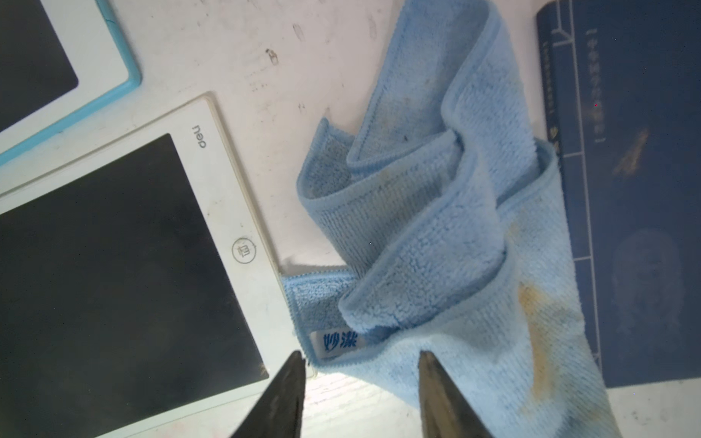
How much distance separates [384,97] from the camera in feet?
0.424

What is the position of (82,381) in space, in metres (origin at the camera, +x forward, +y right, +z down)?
(0.158, -0.162, 0.091)

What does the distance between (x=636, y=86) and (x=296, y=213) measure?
0.176 meters

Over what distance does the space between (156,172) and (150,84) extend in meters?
0.044

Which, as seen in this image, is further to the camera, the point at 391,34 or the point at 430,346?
the point at 391,34

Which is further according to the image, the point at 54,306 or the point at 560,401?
the point at 54,306

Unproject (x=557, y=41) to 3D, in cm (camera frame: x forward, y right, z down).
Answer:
(11.9, 9.8, -7.8)

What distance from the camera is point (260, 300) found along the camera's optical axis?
147 millimetres

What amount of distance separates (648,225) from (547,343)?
0.250 feet

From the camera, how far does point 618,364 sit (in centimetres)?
13.5

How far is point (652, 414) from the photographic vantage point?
143 mm

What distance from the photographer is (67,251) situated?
15.0 cm

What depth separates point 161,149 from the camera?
0.465 feet

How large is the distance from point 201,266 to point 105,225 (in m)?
0.058

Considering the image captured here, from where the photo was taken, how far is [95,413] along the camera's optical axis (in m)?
0.160

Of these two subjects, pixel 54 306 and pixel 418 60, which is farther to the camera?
pixel 54 306

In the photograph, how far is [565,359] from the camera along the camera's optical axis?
119mm

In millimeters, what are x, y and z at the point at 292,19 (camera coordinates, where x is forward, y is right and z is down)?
(133, -30, -96)

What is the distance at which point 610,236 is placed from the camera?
126mm

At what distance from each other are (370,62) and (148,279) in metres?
0.166

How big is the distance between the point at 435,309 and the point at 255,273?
0.324 feet

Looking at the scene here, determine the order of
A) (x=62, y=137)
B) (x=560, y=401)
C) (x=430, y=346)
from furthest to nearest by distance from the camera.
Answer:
(x=62, y=137), (x=560, y=401), (x=430, y=346)

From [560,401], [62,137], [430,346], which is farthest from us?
[62,137]
